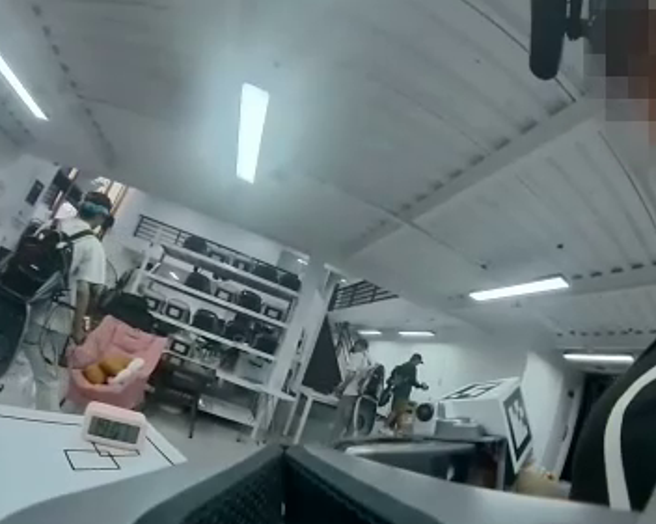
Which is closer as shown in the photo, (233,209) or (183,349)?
(183,349)

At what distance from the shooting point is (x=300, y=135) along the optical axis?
8.082 ft

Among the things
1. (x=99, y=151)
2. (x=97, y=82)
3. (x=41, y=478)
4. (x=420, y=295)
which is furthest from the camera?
(x=420, y=295)

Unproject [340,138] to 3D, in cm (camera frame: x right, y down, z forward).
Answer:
(12.1, -105.8, 240.9)

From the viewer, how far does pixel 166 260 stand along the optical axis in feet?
11.09

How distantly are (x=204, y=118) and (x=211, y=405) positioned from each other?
127.01 inches

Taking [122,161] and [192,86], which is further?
[122,161]

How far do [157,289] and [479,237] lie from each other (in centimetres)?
388.4

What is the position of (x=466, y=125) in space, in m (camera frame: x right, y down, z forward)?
(0.990, -0.974, 1.909)

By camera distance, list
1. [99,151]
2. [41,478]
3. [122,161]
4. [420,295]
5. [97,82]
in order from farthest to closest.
[420,295] → [122,161] → [99,151] → [97,82] → [41,478]

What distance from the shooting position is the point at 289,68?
1.85 m

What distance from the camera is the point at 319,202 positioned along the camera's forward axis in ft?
11.16

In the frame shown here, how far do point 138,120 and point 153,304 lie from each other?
2184 millimetres

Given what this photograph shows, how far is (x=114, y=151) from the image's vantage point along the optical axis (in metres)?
3.24

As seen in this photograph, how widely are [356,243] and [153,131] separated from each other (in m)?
2.91

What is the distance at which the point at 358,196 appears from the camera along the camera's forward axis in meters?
3.09

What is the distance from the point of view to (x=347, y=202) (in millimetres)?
3252

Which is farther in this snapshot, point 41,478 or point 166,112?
point 166,112

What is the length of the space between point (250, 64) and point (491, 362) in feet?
17.40

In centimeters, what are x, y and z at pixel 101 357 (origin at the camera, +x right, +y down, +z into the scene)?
(-191.3, 76.0, 182.4)

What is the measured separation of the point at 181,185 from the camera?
3693 mm

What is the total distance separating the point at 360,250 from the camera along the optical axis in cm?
379.3

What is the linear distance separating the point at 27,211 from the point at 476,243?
678.7 cm
